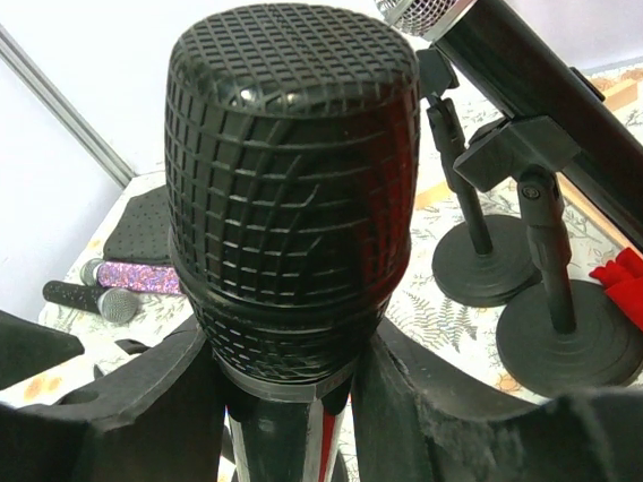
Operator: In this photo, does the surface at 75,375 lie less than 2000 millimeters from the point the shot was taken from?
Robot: yes
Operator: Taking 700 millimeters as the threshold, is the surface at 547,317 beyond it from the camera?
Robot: no
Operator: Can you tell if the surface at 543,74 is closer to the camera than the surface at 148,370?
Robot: no
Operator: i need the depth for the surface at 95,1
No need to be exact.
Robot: Depth: 745 millimeters.
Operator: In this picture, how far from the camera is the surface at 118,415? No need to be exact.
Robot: 61 millimeters from the camera.
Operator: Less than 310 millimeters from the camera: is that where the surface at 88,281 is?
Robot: no
